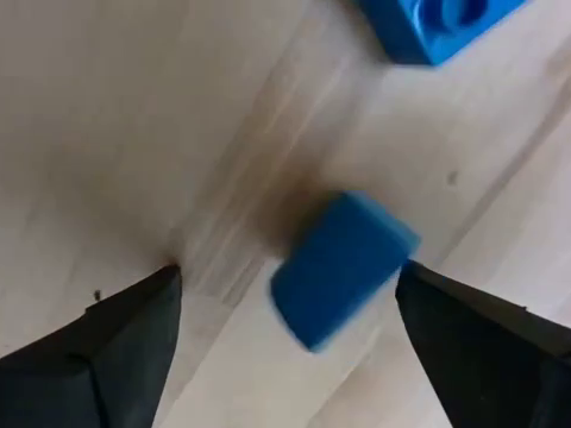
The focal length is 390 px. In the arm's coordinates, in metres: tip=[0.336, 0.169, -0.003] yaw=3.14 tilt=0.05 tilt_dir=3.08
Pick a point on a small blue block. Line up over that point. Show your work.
Small blue block: pixel (359, 244)
Where the gripper would land: (289, 281)
Offset right in the picture ≈ 0.013 m
Offset up in the picture ≈ 0.019 m
Picture right, in the arm's axes = (cos(yaw), sin(yaw)) = (cos(3.14), sin(3.14)) = (-1.000, 0.002)
Picture up, in the arm's axes = (-sin(yaw), cos(yaw)) = (-0.002, -1.000)
Move = offset right × picture right + offset up × picture up = 0.013 × (-1.000, 0.002) + 0.019 × (-0.002, -1.000) = (-0.013, -0.019) m
Target = tip + move = (0.336, 0.169) + (-0.013, -0.019) = (0.323, 0.150) m
Distance to move = √((-0.013)² + (-0.019)²) = 0.023 m
Lined up before the move (within 0.02 m)? 0.023 ≥ 0.02, so no
